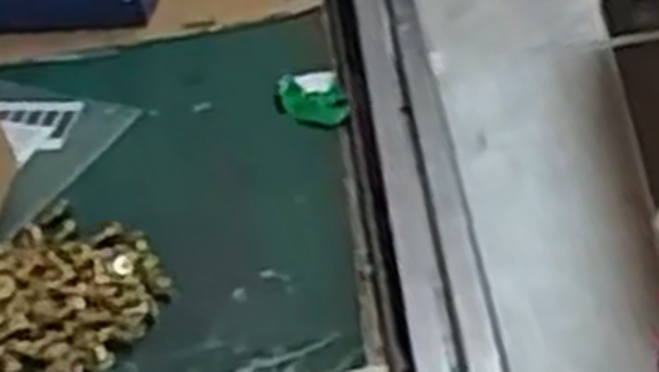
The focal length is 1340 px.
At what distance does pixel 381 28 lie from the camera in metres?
0.893

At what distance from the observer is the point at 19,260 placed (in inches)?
26.53

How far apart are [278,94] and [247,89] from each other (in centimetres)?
3.1

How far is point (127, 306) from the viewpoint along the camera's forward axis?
2.103 ft

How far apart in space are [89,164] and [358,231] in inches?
6.90

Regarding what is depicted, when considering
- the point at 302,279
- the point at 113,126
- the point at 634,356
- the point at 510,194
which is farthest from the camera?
the point at 113,126

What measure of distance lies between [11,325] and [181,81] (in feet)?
0.786

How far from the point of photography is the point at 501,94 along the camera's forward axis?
0.804m

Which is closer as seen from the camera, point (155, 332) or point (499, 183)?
point (155, 332)

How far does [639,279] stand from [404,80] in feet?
0.844

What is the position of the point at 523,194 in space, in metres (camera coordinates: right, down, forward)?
(0.106, 0.004, 0.728)

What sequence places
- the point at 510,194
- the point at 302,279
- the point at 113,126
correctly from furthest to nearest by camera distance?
the point at 113,126 → the point at 510,194 → the point at 302,279

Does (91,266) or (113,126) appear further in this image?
(113,126)

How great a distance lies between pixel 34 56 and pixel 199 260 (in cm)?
29.3

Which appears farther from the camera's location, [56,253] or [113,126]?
[113,126]

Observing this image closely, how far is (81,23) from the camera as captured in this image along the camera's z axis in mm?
894

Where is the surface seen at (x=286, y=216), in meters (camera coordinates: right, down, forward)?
(-0.022, 0.016, 0.700)

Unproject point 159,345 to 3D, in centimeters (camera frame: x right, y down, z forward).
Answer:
(-7.9, 7.4, 63.0)

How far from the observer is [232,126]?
0.786 metres

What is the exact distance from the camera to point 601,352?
0.597 meters

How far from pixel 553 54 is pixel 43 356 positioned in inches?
14.35

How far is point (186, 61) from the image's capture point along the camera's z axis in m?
0.855

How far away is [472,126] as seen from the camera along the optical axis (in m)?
0.791
